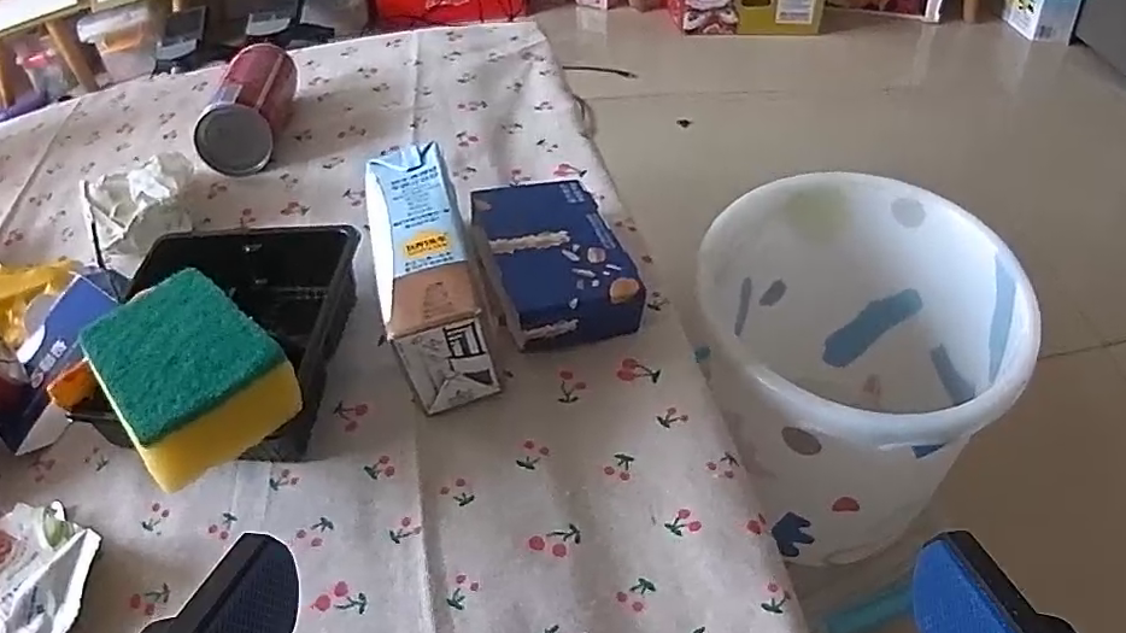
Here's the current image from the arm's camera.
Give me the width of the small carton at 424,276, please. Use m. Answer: 0.037 meters, roughly.
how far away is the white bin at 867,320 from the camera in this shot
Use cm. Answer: It's 48.9 centimeters away.
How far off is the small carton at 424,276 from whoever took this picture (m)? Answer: Roughly 0.266 meters from the viewpoint.
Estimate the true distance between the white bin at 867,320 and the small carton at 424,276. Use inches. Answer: The distance is about 13.0 inches.
